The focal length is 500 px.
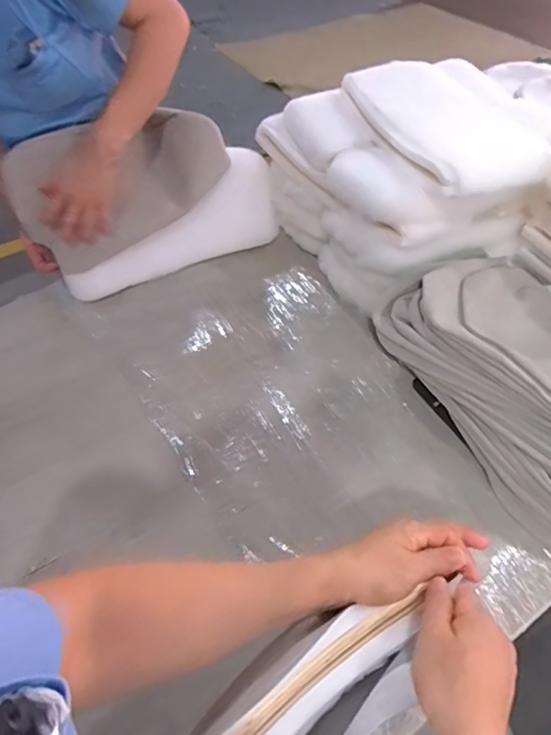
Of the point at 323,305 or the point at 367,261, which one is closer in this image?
the point at 367,261

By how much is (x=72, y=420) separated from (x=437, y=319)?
2.072ft

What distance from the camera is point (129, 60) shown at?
0.809 meters

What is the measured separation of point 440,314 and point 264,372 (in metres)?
0.324

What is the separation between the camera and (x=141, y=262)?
1.041 metres

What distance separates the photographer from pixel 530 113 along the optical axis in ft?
3.464

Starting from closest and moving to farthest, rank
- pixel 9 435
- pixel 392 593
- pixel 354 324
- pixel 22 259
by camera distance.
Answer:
pixel 392 593 < pixel 9 435 < pixel 354 324 < pixel 22 259

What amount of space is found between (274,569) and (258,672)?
0.282ft

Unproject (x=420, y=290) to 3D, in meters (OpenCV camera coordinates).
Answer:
(0.244, -0.130, 0.825)

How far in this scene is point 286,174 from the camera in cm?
104.9

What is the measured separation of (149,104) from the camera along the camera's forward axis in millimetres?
870

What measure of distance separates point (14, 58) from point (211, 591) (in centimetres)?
81.2

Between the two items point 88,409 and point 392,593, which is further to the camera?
point 88,409

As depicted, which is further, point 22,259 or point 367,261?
point 22,259

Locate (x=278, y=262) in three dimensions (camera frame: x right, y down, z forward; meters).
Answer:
(0.008, -0.245, 1.140)

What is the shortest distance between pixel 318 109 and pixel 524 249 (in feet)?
1.667

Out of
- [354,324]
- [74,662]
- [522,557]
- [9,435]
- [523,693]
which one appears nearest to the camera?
[74,662]

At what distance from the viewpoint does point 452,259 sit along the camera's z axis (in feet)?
2.816

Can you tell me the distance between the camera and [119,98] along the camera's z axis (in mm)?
835

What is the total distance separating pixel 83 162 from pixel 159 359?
368 mm

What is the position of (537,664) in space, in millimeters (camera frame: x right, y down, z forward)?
(671, 758, 1294)

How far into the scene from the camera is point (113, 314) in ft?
3.378

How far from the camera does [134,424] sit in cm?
85.5
